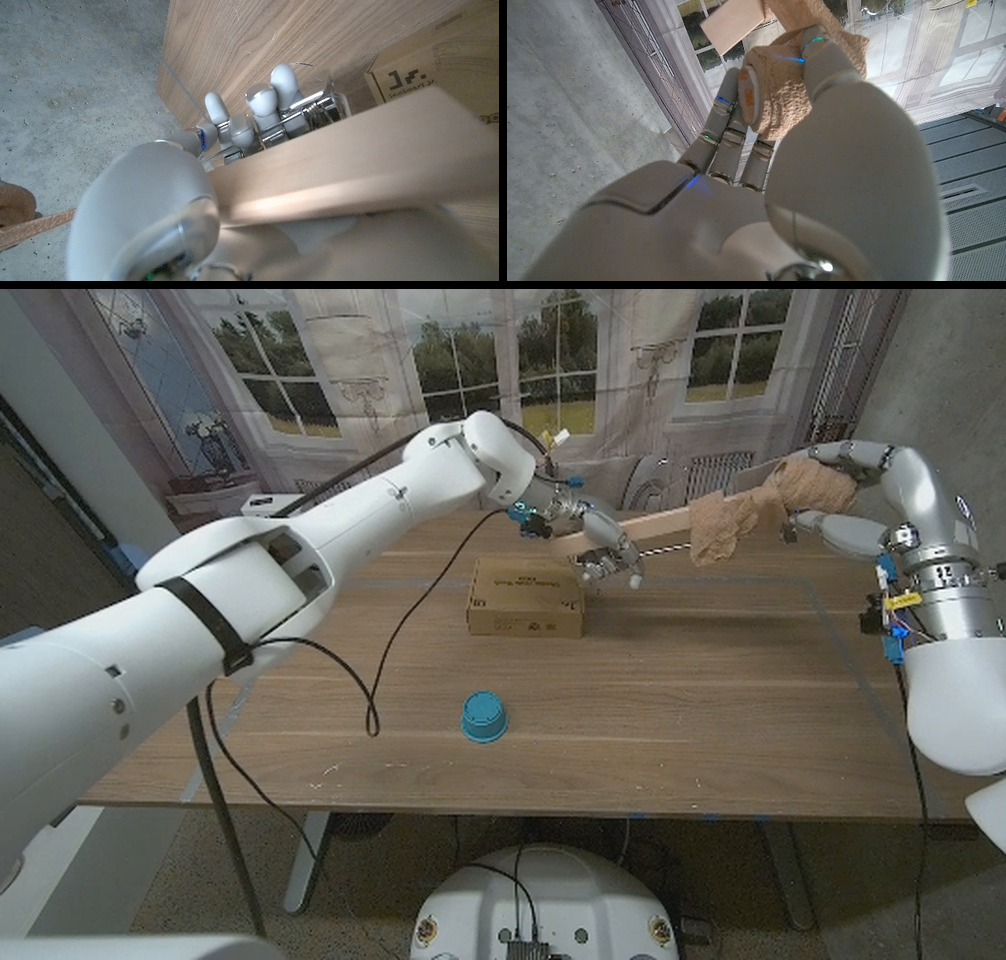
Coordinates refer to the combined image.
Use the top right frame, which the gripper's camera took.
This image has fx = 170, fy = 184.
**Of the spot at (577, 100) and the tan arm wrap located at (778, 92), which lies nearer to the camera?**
The closer one is the tan arm wrap located at (778, 92).

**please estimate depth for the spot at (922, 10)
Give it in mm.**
Somewhere near 550 mm.

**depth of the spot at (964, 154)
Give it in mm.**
The depth is 1479 mm.

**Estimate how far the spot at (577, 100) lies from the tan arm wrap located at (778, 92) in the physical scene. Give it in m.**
They're about 0.630 m apart.

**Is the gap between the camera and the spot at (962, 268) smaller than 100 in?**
Yes.

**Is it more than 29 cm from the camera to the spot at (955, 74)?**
Yes.

